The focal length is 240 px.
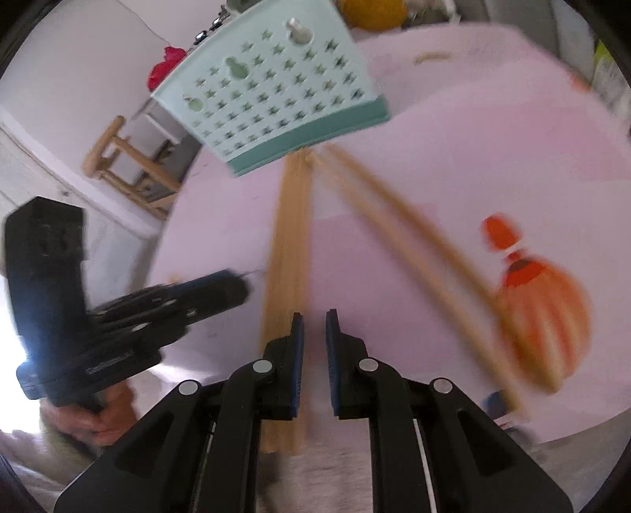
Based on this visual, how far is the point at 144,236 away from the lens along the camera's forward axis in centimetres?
165.9

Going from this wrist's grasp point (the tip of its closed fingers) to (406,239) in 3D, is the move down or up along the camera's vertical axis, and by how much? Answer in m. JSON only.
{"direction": "up", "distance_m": 0.048}

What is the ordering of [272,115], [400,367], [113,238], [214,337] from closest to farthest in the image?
[400,367] < [214,337] < [272,115] < [113,238]

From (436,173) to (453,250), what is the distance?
0.06m

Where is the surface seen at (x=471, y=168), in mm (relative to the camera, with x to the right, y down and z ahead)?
(103, -60, 124)

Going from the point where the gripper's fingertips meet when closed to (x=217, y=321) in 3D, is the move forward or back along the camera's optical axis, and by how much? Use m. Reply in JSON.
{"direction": "forward", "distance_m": 0.045}

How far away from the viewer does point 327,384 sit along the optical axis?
0.12 meters

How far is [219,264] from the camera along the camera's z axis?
20.3 centimetres

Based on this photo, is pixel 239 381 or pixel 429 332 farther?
pixel 429 332

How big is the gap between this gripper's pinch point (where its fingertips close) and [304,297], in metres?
0.02

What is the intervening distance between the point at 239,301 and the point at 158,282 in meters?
0.19

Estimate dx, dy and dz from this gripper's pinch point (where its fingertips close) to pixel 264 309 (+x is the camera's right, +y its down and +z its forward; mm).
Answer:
(-32, -5, 22)

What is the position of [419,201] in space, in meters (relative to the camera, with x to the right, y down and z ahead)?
(0.065, -0.036, 0.135)

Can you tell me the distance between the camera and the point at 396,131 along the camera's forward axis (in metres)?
0.17

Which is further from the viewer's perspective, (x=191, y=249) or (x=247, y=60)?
(x=191, y=249)

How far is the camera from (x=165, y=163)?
31.88 inches

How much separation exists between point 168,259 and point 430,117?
1.052ft

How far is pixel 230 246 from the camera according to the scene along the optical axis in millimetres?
207

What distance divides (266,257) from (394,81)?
23.9cm

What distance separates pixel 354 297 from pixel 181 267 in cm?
20.0

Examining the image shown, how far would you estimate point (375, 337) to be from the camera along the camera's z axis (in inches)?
4.51

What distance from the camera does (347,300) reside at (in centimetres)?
13.1

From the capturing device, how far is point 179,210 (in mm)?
315

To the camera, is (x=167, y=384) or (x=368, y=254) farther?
(x=167, y=384)

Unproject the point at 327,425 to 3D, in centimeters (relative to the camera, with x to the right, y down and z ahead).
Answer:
(0.8, 8.5, 10.4)

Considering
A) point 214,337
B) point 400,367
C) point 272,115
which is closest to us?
point 400,367

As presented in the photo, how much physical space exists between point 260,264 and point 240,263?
0.89 inches
